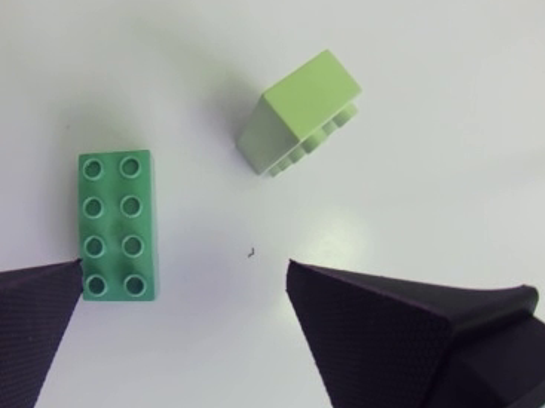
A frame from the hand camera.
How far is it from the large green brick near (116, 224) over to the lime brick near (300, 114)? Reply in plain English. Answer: ~8.2 cm
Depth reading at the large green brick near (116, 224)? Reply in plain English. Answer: It's roughly 12.4 cm from the lens.
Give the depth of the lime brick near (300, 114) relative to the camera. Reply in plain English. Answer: About 10.0 cm.
